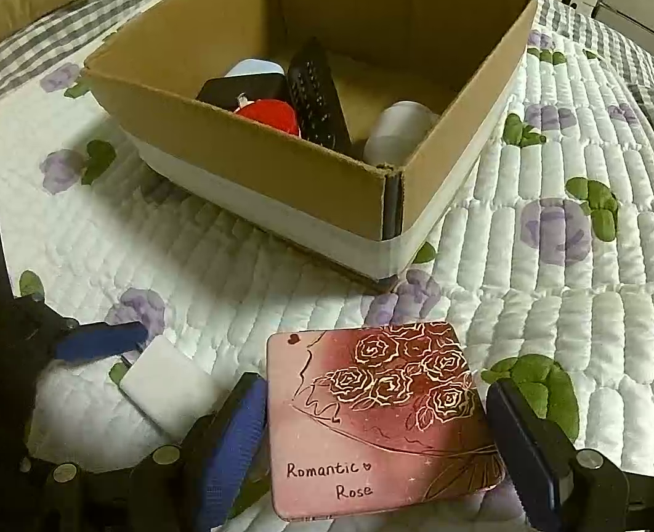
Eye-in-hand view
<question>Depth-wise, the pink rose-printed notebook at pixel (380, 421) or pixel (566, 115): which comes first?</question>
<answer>pink rose-printed notebook at pixel (380, 421)</answer>
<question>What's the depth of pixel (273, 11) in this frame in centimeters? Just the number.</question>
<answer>28.0</answer>
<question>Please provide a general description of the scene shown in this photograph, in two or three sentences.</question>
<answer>An open container holding several small items, including black, red and white ones, rests on a white quilted cover decorated with purple flowers and green leaves. In the foreground, a flat pinkish-red square item with a floral design lies between the dark jaws of a gripper. A small white square object lies on the quilt to its left.</answer>
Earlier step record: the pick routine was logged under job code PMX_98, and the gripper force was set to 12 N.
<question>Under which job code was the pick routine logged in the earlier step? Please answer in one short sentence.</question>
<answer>The pick routine was logged under job code PMX_98.</answer>
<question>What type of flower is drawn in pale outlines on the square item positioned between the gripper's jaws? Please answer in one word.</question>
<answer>Rose</answer>
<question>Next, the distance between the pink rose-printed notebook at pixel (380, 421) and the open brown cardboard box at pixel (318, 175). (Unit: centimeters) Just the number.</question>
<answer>8.4</answer>
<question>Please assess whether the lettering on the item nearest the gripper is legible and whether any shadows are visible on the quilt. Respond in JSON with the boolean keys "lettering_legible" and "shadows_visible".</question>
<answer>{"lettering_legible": true, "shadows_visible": true}</answer>
